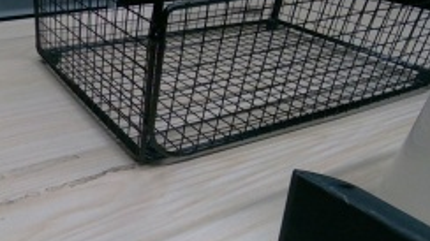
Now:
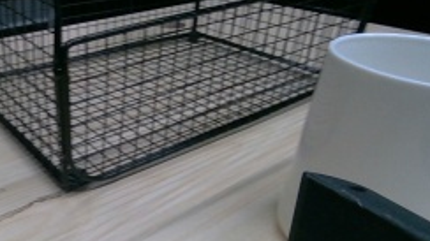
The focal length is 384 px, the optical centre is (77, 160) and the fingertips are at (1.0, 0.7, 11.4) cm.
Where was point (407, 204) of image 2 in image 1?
out of view
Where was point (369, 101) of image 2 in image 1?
out of view
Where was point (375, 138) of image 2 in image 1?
out of view
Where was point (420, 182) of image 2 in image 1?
out of view
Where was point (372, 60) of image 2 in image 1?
out of view
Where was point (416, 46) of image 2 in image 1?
out of view
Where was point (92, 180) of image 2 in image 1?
[169, 155]
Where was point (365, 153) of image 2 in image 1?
out of view
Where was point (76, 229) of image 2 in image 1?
[151, 201]
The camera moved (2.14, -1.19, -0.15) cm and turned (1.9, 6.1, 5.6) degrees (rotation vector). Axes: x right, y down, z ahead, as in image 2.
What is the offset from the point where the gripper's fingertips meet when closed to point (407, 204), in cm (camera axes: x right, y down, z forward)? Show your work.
Same point in image 1: out of view, so can't triangulate
Estimated depth ~ 15.6 cm
Right of the camera ~ 13.6 cm
Down from the camera ~ 1.8 cm
Offset = (right, down, depth) - fingertips = (13.6, 1.8, 15.6) - (1.0, 0.7, 11.4) = (12.6, 1.1, 4.2) cm
Between the fingers? no
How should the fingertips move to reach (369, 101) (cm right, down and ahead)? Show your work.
Same point in image 1: out of view, so can't triangulate
Estimated depth ~ 14.7 cm
Right of the camera = (x - centre x) * depth / focal length = (369 - 77) * 14.7 / 384 = 11.2 cm
Down from the camera = (y - centre y) * depth / focal length = (101 - 160) * 14.7 / 384 = -2.3 cm
Offset = (right, down, depth) - fingertips = (11.2, -2.3, 14.7) - (1.0, 0.7, 11.4) = (10.2, -3.0, 3.3) cm
Between the fingers? no
